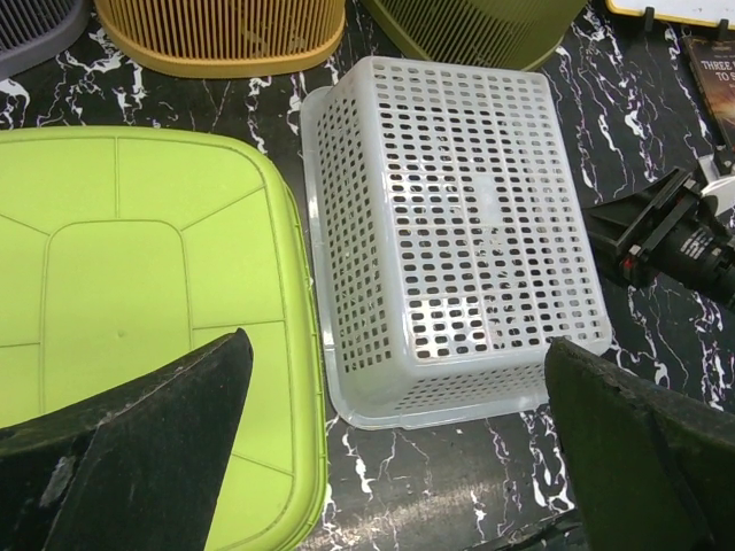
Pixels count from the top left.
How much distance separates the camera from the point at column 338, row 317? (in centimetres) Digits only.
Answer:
43.5
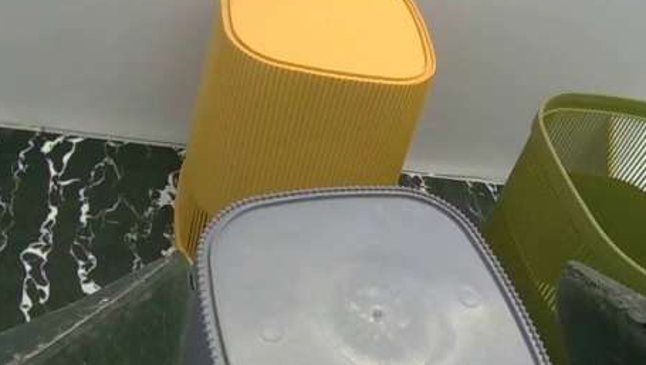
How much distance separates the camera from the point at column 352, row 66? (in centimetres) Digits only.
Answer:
53.5
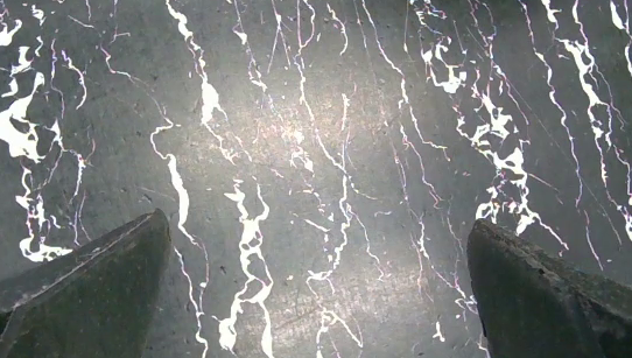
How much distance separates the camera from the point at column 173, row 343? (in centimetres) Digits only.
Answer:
34.4
